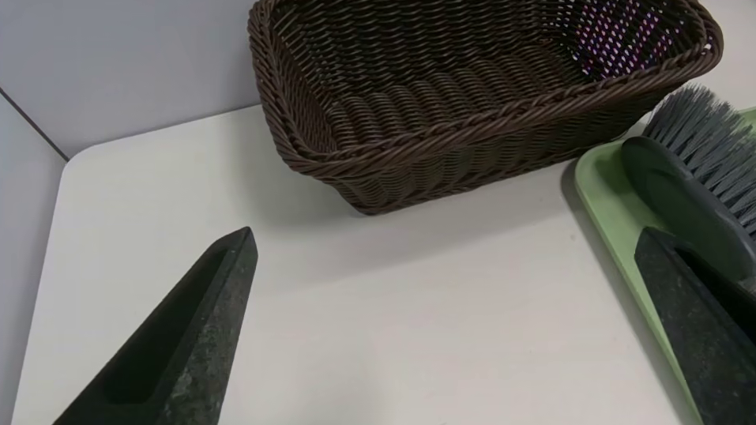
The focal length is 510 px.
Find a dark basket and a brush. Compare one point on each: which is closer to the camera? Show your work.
Dark basket: pixel (471, 79), depth ≈ 46.0 cm
Brush: pixel (732, 181), depth ≈ 32.3 cm
Depths: 32.3 < 46.0
Closer to the camera: brush
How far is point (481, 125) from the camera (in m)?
0.302
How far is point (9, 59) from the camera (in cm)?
40.2
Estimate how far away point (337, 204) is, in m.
0.414
